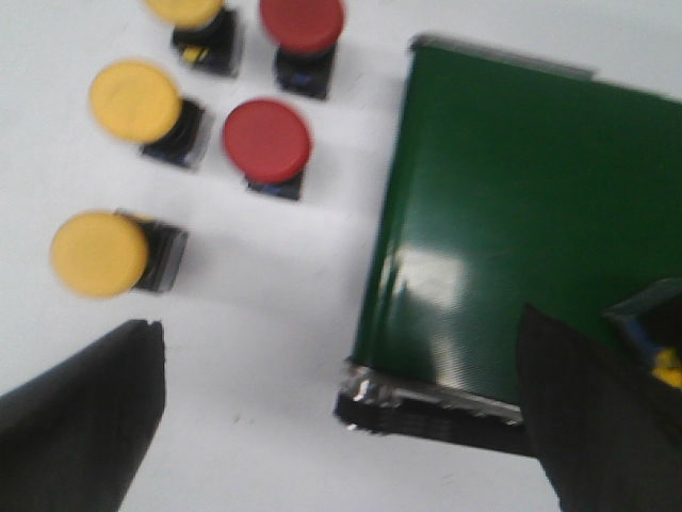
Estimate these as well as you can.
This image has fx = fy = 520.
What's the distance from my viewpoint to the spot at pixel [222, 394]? 287 millimetres.
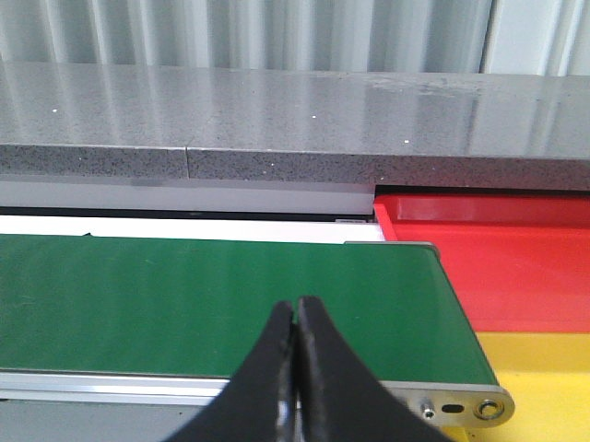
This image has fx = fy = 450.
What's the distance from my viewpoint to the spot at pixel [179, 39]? 1052 millimetres.
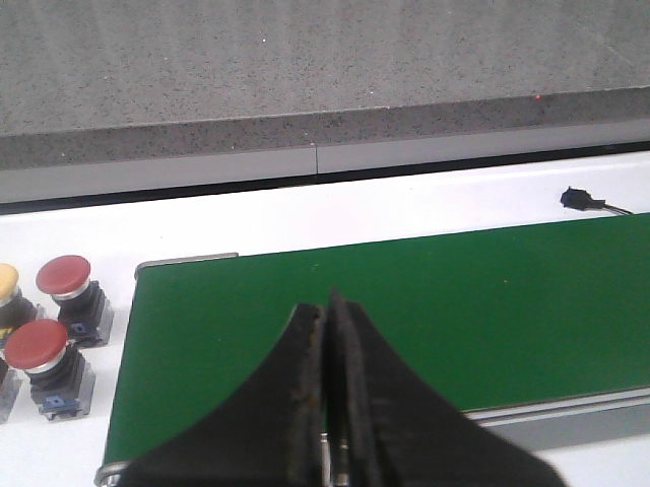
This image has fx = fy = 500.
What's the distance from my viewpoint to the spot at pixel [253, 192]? 565 millimetres.
